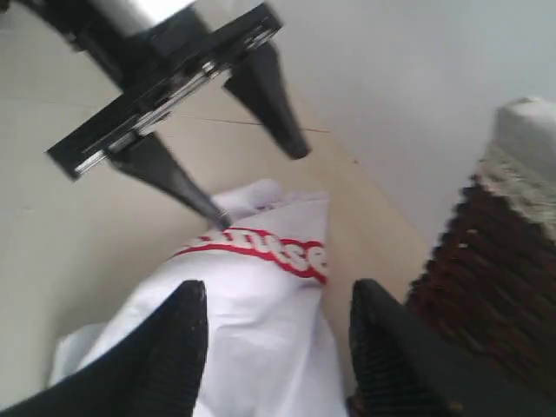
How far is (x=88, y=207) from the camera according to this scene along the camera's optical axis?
0.568 metres

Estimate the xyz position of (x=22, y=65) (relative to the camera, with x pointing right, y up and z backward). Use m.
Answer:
(-0.461, 0.228, -0.783)

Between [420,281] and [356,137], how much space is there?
0.580m

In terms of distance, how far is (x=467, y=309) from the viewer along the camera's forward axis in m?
0.283

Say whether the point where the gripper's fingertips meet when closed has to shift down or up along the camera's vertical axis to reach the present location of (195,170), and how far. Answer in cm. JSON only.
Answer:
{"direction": "up", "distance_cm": 6.7}

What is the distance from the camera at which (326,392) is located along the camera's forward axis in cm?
46.5

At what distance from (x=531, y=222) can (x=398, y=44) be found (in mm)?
574

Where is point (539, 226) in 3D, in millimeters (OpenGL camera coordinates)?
(143, -19, -236)

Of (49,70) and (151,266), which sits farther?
(49,70)

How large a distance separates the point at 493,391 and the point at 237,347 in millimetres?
434

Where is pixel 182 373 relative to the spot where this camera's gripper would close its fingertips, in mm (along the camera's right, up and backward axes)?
(-22, -6, 27)

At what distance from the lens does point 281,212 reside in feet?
2.170

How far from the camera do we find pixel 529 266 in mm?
245

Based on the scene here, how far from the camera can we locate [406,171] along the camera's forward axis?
30.58 inches

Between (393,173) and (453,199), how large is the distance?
0.138 metres

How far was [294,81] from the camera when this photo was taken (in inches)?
41.28

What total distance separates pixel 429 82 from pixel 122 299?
55.6cm

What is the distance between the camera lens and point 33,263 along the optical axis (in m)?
0.481

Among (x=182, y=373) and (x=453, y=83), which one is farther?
(x=453, y=83)

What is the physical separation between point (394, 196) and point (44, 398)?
0.788 metres

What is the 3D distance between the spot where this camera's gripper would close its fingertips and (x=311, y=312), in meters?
0.441

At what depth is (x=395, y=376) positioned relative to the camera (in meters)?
0.084

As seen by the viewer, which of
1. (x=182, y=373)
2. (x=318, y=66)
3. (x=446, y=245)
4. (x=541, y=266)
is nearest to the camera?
(x=182, y=373)

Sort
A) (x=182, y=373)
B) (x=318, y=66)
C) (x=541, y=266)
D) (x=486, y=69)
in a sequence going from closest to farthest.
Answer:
(x=182, y=373) < (x=541, y=266) < (x=486, y=69) < (x=318, y=66)

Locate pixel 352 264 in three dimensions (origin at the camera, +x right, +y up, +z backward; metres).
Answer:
(0.114, -0.111, -0.647)

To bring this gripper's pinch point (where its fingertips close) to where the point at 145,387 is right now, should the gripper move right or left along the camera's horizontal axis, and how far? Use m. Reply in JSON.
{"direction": "left", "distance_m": 0.022}

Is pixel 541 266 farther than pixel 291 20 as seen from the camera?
No
